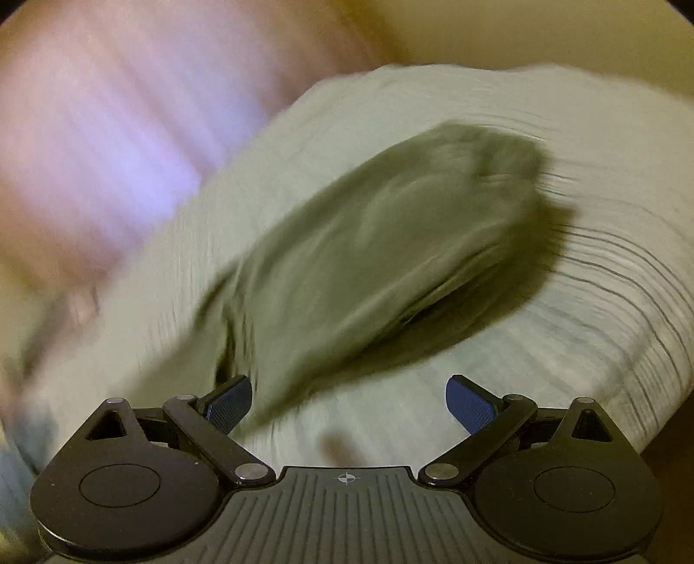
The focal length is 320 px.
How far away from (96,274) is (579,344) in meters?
1.839

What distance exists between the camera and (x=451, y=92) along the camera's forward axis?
0.439 m

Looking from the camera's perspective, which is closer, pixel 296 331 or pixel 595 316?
pixel 595 316

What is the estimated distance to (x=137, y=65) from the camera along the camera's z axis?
0.941m

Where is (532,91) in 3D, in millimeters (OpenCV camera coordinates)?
(263, -289, 317)

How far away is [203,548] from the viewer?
0.038m

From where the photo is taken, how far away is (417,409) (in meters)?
0.168

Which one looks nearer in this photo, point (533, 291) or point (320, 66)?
point (533, 291)

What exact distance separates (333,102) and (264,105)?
0.650 m

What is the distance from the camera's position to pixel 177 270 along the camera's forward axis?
0.646 metres

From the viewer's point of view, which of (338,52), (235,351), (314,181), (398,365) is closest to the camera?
(398,365)

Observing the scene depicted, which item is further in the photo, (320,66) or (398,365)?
(320,66)

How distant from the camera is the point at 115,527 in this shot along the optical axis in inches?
1.40

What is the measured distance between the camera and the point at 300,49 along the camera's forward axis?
1.117 metres

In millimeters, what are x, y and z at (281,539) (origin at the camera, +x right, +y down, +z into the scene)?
(-9, 37, 42)

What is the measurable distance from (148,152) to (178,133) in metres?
0.166

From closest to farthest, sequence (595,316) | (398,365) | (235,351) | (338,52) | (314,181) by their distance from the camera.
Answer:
1. (595,316)
2. (398,365)
3. (235,351)
4. (314,181)
5. (338,52)

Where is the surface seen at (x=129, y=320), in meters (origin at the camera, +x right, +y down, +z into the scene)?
(-0.497, 0.037, 0.671)

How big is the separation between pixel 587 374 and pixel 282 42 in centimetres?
156.1

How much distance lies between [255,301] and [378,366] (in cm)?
15.2

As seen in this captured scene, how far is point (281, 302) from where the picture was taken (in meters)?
0.272

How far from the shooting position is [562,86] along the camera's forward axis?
29.1 cm

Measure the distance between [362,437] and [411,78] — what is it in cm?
71.0
